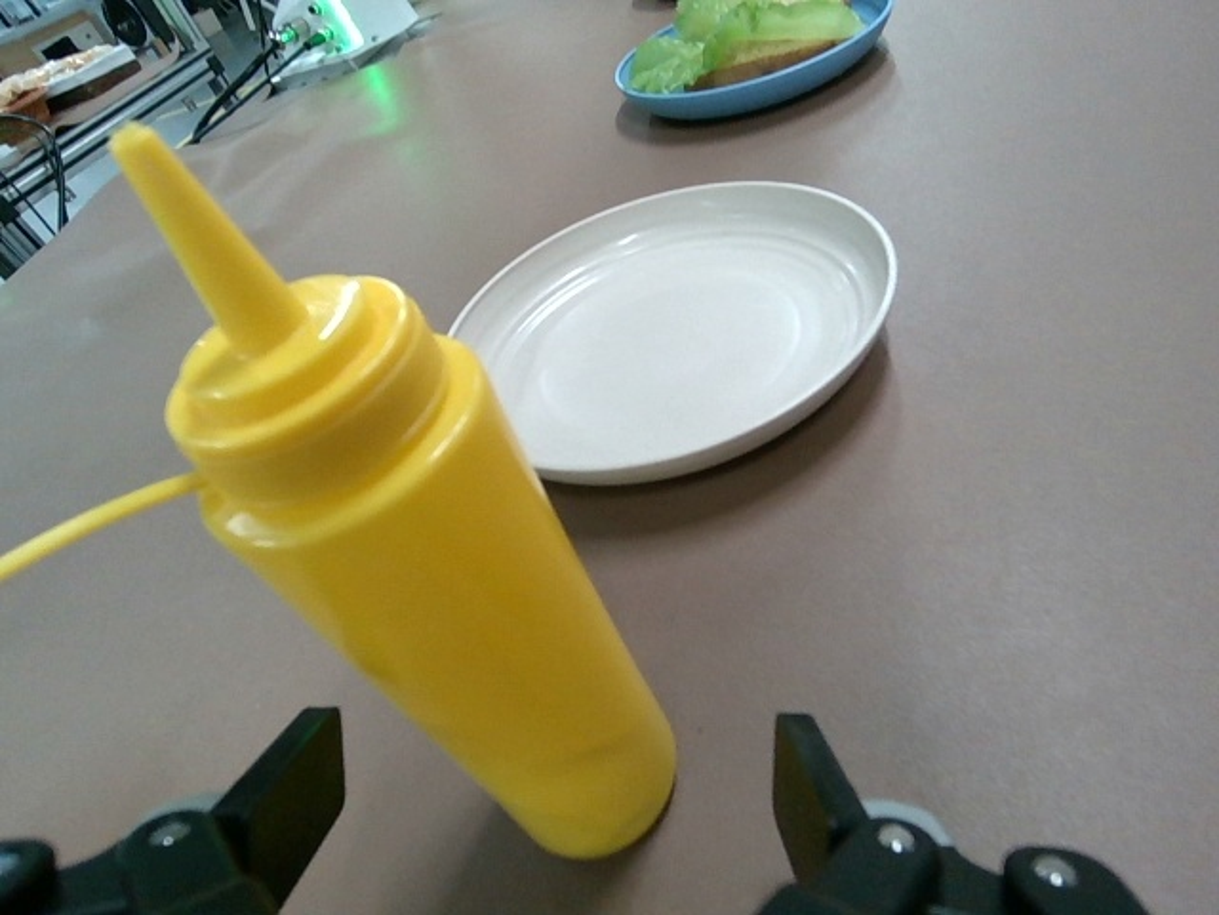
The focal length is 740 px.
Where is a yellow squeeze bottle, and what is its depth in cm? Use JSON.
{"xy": [345, 433], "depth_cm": 9.4}
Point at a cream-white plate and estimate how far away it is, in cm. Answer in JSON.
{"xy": [671, 332], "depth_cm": 33.0}
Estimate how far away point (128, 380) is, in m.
0.485
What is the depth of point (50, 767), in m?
0.267
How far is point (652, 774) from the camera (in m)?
0.177
